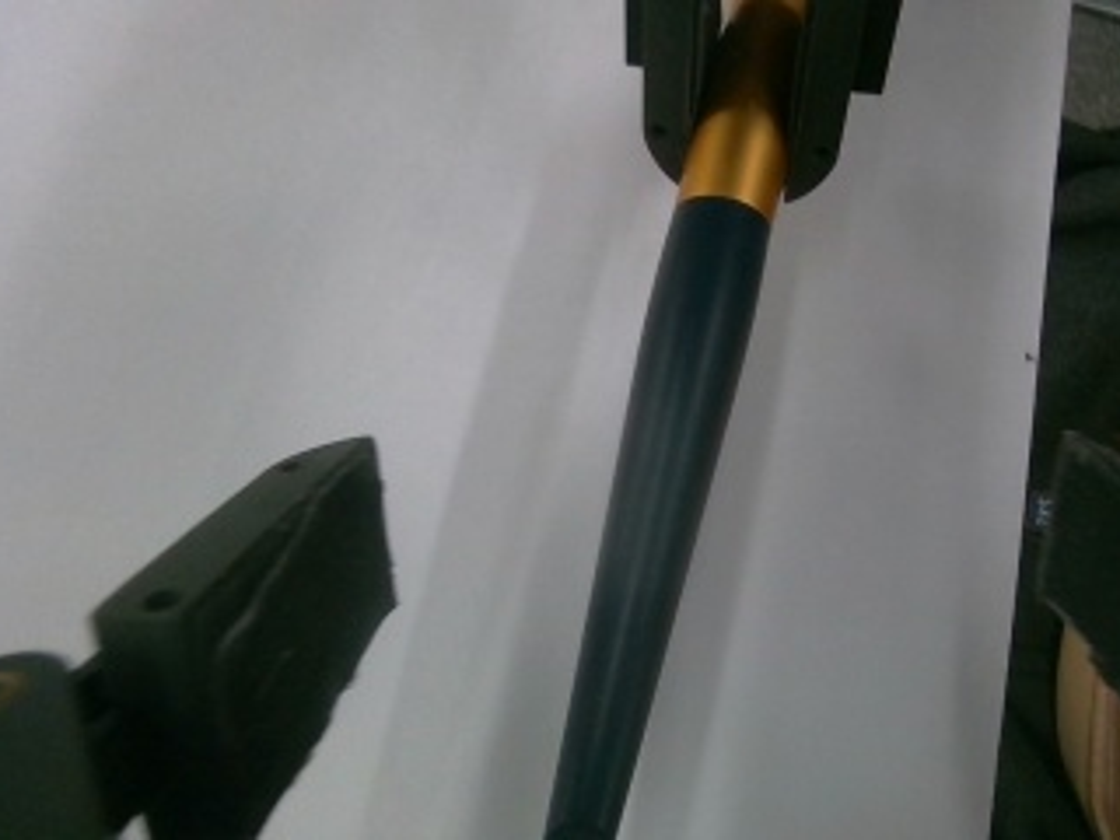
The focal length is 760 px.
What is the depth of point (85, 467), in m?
0.161
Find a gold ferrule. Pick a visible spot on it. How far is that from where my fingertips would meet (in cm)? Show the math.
Where the fingertips would meet: at (706, 470), depth: about 11.4 cm
Gold ferrule: at (736, 166), depth: about 12.3 cm
Ahead = object depth - fingertip depth = 12.3 - 11.4 = 0.9 cm
Right of the fingertips: about 0.6 cm
Down from the fingertips: about -4.8 cm
Straight-line distance = sqrt(ahead^2 + right^2 + down^2) = sqrt(0.9^2 + 0.6^2 + (-4.8)^2) = 4.9 cm
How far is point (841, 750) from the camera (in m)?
0.155
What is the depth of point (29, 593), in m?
0.152
